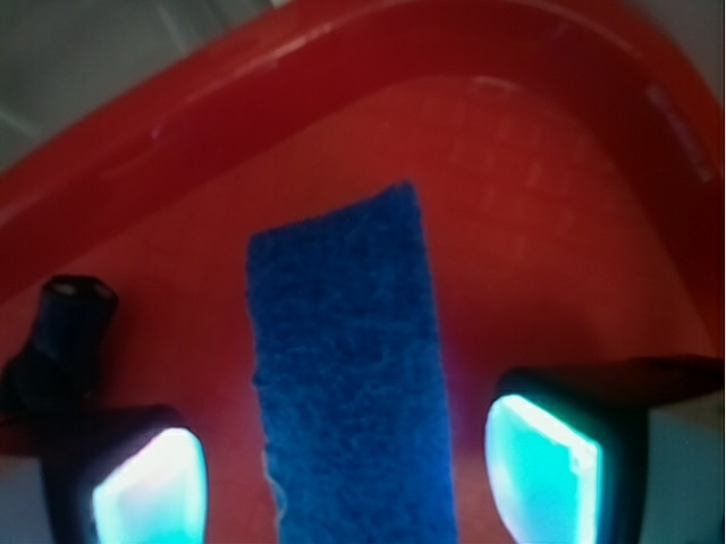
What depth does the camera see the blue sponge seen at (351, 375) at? 6.0 centimeters
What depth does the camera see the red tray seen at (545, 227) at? 7.5 centimeters
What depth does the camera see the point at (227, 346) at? 7.7 centimeters
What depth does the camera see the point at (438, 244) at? 7.6 centimeters
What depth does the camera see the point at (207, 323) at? 7.7 centimeters
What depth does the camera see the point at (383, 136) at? 7.9 centimeters
